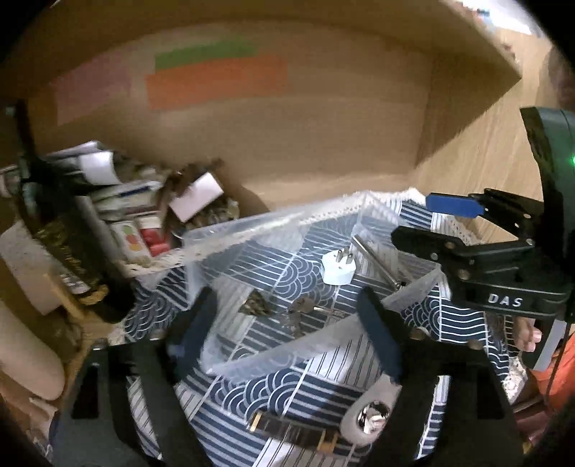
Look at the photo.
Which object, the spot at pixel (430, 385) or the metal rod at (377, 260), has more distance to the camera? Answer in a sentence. Between the metal rod at (377, 260) and the spot at pixel (430, 385), the one that lies farther from the camera is the metal rod at (377, 260).
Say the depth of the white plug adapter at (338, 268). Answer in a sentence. The white plug adapter at (338, 268) lies at roughly 25.2 centimeters from the camera.
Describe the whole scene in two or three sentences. A clear plastic bin holding a few small items sits on a blue and white wave-patterned cloth inside a wooden cubby. A dark bottle and a pile of assorted items are on the left, and a black robotic arm reaches in from the right. Blurry black gripper fingers are visible at the bottom.
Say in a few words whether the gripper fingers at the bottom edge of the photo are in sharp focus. No, they are blurry.
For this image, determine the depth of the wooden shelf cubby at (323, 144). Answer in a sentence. The distance between the lens and the wooden shelf cubby at (323, 144) is 36.0 centimeters.
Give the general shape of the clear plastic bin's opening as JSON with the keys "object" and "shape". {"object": "clear plastic bin", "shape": "rectangular"}
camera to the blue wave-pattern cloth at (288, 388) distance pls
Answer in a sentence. From where the picture was taken, the blue wave-pattern cloth at (288, 388) is about 16.9 centimeters away.
